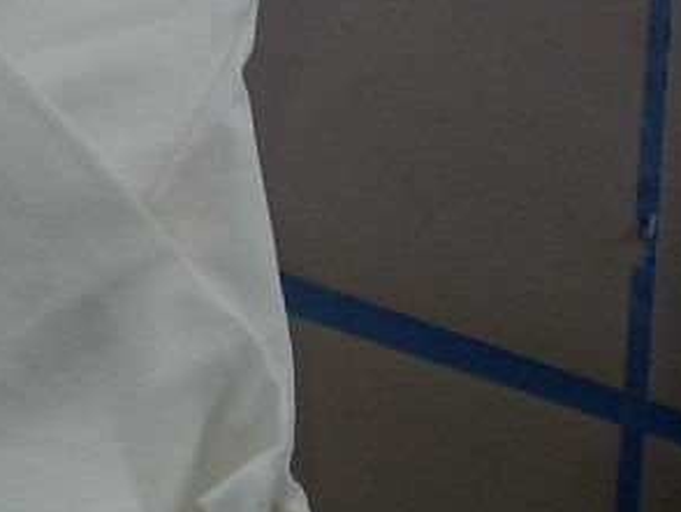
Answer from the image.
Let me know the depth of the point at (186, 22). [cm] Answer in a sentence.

The point at (186, 22) lies at roughly 25.4 cm from the camera.

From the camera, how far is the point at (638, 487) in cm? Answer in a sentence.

From the lens, the point at (638, 487) is about 33.6 cm away.

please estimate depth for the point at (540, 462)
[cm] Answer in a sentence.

The photo places the point at (540, 462) at a depth of 31.5 cm.

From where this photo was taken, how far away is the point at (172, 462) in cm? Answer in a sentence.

The range from the camera to the point at (172, 462) is 23.7 cm.

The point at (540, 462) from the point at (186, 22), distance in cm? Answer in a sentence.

Between the point at (540, 462) and the point at (186, 22), the distance is 15.9 cm.

